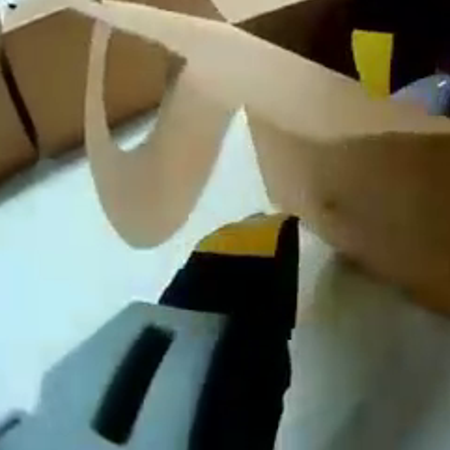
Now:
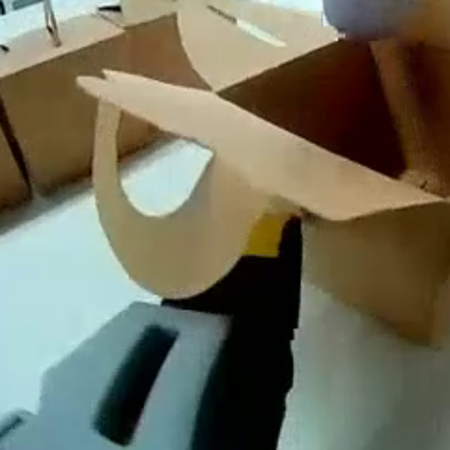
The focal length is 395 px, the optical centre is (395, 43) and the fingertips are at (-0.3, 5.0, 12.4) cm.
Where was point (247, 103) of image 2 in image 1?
[265, 35]
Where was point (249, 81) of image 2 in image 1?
[269, 14]
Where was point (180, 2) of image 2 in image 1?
out of view
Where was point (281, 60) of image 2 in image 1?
out of view
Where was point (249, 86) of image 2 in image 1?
[269, 20]
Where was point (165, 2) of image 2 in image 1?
out of view
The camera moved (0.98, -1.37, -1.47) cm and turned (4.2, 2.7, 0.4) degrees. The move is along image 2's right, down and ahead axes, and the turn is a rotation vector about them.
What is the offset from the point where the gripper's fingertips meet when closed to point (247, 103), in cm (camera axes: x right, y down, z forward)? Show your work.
Match in image 1: (265, 35)
Lens distortion: too large to triangulate
Depth by eye ≈ 14.8 cm
Right of the camera ≈ -5.9 cm
Down from the camera ≈ 2.4 cm
From the fingertips = (right, down, depth) − fingertips = (-5.9, 2.4, 14.8) − (-0.3, 5.0, 12.4) = (-5.6, -2.6, 2.4) cm
Would closing now pinch that exact spot? no
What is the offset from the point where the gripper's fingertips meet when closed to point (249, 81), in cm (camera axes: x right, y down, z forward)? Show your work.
Match in image 1: (269, 14)
Lens distortion: too large to triangulate
Depth by eye ≈ 14.9 cm
Right of the camera ≈ -5.8 cm
Down from the camera ≈ 1.5 cm
From the fingertips = (right, down, depth) − fingertips = (-5.8, 1.5, 14.9) − (-0.3, 5.0, 12.4) = (-5.5, -3.5, 2.5) cm
Would closing now pinch that exact spot? no
